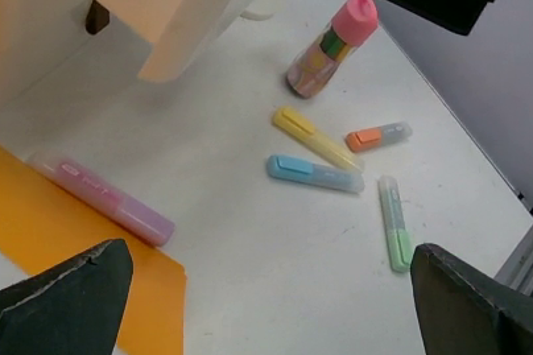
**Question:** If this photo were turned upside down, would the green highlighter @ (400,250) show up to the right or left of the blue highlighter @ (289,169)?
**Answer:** left

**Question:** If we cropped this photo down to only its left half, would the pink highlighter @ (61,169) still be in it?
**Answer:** yes

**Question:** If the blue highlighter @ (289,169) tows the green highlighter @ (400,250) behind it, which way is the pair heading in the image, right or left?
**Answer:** left

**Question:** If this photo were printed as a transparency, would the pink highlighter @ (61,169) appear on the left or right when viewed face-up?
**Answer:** left

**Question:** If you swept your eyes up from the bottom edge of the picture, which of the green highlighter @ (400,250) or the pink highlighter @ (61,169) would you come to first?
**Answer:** the green highlighter

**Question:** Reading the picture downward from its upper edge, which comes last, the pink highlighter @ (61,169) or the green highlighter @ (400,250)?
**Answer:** the green highlighter

